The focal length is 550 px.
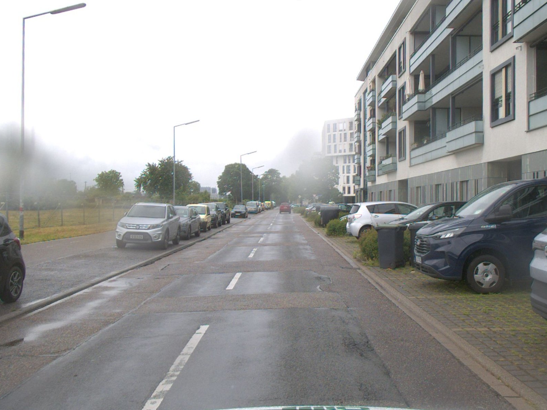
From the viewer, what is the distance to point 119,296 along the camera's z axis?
415 inches

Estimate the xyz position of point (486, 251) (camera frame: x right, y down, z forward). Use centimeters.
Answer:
(382, 80, 976)

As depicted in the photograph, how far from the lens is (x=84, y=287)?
37.4 ft

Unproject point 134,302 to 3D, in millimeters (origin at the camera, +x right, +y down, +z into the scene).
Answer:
(-2386, 1601, 9616)

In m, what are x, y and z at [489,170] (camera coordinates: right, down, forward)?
(10.78, -1.65, 27.11)

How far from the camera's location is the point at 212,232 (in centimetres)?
3313

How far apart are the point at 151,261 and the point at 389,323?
35.5ft

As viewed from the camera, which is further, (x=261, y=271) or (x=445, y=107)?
(x=445, y=107)

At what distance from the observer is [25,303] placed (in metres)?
9.42

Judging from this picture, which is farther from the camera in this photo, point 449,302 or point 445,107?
point 445,107

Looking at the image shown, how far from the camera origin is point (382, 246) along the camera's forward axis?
1369 centimetres

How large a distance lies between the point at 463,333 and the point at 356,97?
72776mm

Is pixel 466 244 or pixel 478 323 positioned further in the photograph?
pixel 466 244

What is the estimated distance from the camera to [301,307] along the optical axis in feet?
27.4

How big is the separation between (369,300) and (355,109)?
232ft

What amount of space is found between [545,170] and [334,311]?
54.2 ft

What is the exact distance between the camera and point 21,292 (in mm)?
9427

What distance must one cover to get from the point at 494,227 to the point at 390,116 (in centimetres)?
4124

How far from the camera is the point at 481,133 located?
2741 centimetres

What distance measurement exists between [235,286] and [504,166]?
19.9 m

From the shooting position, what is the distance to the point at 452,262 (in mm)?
9498

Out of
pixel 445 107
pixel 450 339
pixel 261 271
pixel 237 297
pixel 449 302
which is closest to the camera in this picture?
pixel 450 339

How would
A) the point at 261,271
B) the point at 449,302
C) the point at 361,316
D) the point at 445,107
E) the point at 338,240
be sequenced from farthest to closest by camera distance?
1. the point at 445,107
2. the point at 338,240
3. the point at 261,271
4. the point at 449,302
5. the point at 361,316
